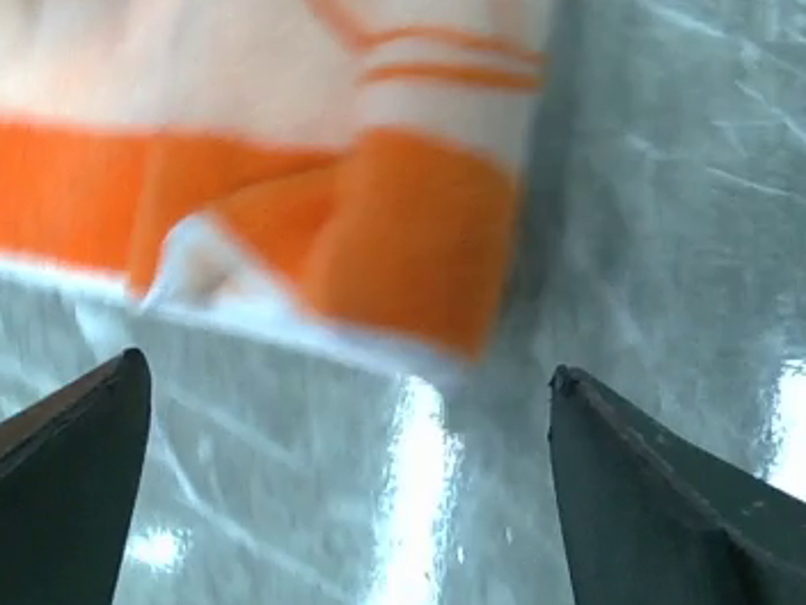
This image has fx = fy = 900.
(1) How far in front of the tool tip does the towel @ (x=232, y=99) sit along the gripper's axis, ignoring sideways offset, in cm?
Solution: Approx. 11.5 cm.
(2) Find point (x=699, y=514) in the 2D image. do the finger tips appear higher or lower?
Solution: Higher.
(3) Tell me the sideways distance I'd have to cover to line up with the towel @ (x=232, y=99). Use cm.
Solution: Left: 3.8 cm.
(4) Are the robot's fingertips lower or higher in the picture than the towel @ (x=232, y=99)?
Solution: Lower.
